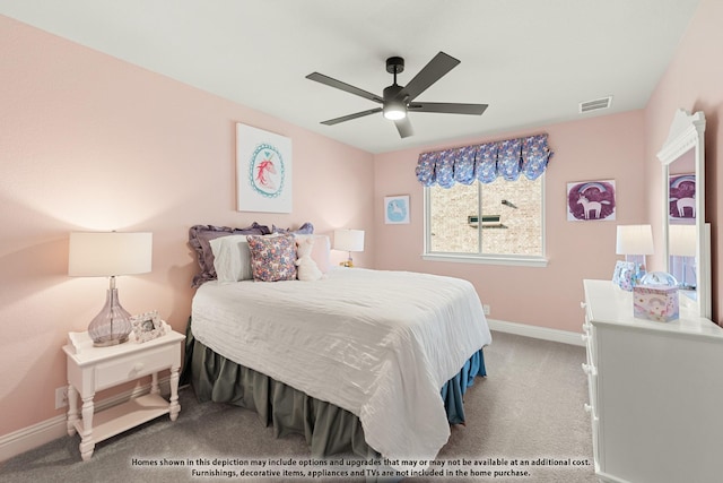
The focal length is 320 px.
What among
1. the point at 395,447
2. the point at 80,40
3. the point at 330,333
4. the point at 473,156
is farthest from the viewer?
the point at 473,156

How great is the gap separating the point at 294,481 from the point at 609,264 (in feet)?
11.6

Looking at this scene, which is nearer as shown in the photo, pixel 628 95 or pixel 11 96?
pixel 11 96

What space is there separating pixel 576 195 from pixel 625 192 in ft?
1.35

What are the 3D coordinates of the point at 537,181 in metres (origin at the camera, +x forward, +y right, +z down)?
(3.78, 2.10, -0.72)

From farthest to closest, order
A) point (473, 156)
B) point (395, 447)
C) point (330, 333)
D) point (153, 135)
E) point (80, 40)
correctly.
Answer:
point (473, 156), point (153, 135), point (80, 40), point (330, 333), point (395, 447)

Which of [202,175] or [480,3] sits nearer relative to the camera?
[480,3]

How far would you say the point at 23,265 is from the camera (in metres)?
1.89

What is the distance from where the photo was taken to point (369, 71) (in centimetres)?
241

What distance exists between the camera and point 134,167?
2.37 metres

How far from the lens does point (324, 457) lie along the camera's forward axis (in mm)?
1705

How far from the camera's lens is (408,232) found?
471cm

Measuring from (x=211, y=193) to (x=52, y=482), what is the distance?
6.87ft

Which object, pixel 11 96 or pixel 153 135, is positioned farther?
pixel 153 135

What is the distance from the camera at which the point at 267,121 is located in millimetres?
3324

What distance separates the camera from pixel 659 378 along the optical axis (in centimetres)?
135

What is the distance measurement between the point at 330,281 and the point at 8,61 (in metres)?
2.39

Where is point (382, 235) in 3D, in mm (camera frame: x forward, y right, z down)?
(4953, 327, -88)

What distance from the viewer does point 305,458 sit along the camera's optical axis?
5.76 feet

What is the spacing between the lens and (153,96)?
2461mm

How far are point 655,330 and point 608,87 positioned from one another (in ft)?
7.54

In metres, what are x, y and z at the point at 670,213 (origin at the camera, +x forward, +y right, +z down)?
(2.03, 1.98, -0.18)

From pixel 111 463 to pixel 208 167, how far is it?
2179 mm
